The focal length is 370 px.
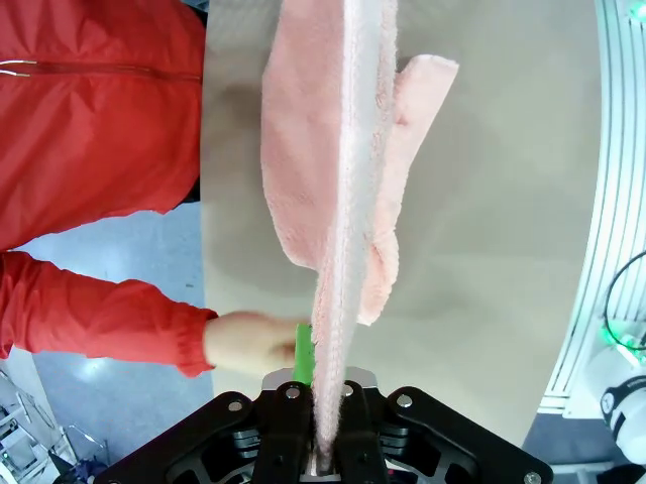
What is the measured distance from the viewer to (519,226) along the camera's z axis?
45.1cm

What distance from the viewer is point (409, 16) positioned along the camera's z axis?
42.1cm

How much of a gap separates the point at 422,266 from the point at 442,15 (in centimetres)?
35.5

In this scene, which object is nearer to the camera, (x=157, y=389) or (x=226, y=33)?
(x=226, y=33)

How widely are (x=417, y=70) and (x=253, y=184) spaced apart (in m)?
0.29

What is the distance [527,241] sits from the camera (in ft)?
1.48

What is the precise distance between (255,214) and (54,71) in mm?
357

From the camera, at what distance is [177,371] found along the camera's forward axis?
196.0cm

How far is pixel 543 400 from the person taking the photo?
0.64 metres

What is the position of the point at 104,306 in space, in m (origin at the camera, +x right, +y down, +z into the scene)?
(-0.244, 0.065, 0.358)

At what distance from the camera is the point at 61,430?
275.8cm

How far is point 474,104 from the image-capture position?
0.43 metres

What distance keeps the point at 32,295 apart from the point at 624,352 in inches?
38.10

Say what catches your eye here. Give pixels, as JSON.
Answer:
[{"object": "towel", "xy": [338, 202]}]

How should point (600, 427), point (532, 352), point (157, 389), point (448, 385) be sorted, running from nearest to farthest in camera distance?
point (532, 352)
point (448, 385)
point (600, 427)
point (157, 389)

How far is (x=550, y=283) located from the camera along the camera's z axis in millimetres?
454

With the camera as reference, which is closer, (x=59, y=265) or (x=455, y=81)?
(x=455, y=81)

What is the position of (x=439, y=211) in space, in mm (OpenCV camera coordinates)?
(160, -50, 478)
